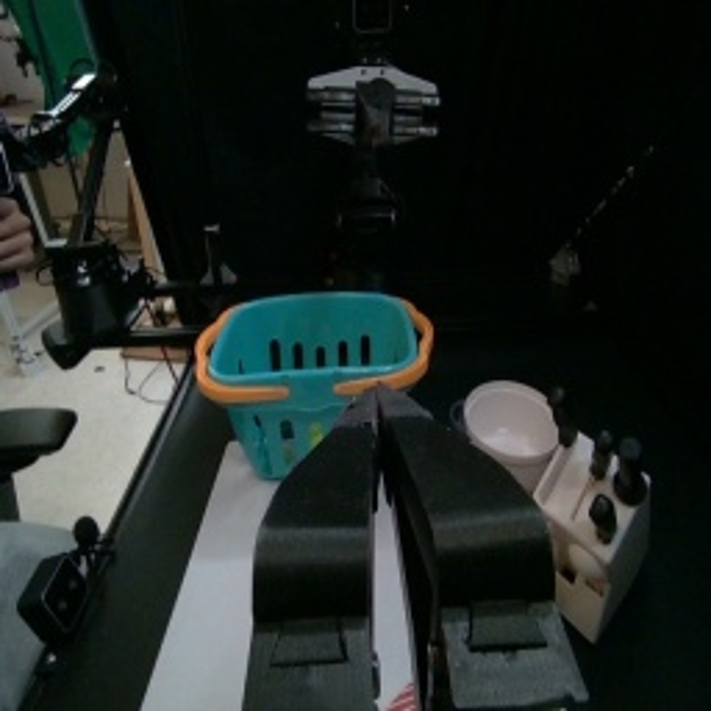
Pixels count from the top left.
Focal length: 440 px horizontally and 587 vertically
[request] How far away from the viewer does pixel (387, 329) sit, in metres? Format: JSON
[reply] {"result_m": 0.607}
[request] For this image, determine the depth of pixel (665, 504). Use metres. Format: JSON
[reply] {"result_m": 0.514}
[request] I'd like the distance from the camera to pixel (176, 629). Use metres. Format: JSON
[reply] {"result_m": 0.428}
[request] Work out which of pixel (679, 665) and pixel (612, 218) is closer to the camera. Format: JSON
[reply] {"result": "pixel (679, 665)"}
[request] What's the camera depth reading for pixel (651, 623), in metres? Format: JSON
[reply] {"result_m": 0.409}
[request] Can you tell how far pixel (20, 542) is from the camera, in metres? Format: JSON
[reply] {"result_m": 0.512}
